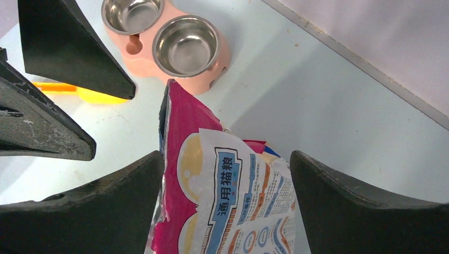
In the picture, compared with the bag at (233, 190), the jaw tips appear higher.
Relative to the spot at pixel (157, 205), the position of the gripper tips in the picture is higher.
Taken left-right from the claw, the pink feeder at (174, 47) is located 10.8 centimetres to the left.
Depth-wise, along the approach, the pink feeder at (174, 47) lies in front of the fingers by 35.2 centimetres.
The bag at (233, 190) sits 6.6 centimetres from the gripper's fingertips.
